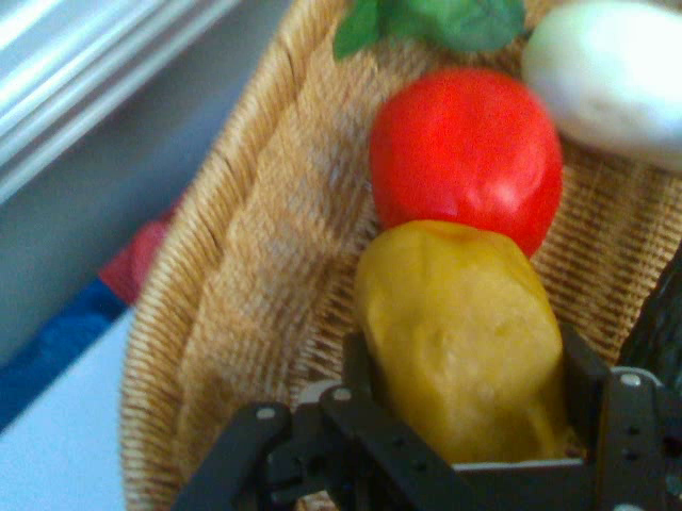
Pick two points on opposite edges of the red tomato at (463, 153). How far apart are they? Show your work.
Real size ≈ 6.9 cm
Opposite edges: (371, 136), (561, 173)
Size in the image = sqrt((561 - 371)^2 + (173 - 136)^2) = 194 px
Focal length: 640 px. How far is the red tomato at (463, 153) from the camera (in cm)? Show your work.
Depth = focal length * real size / size in the image = 640 * 6.9 / 194 = 22.8 cm
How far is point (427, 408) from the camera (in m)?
0.150
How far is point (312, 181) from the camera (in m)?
0.268
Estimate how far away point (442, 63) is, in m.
0.298
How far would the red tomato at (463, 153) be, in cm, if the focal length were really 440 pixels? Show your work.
Depth = focal length * real size / size in the image = 440 * 6.9 / 194 = 15.6 cm
